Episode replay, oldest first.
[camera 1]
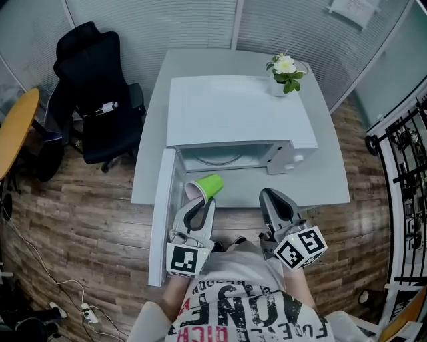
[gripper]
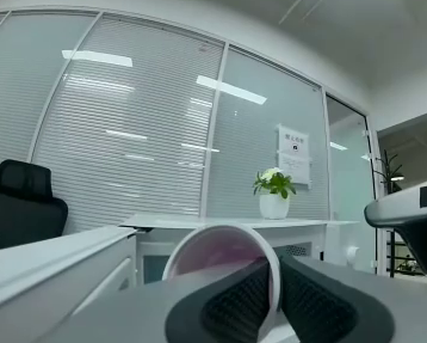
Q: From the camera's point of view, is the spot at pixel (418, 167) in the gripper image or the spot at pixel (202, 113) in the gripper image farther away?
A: The spot at pixel (418, 167) in the gripper image.
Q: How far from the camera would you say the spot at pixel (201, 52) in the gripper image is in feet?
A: 4.3 ft.
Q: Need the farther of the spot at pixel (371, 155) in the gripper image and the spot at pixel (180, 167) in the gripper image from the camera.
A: The spot at pixel (371, 155) in the gripper image.
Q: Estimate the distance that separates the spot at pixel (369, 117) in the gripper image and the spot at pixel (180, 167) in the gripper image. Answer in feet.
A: 8.3 ft.
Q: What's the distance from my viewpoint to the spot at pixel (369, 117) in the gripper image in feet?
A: 5.9 ft.
